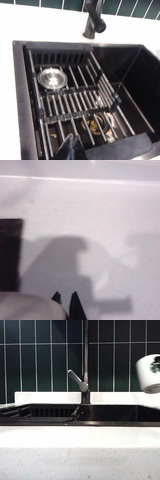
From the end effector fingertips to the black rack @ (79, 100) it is 35cm.
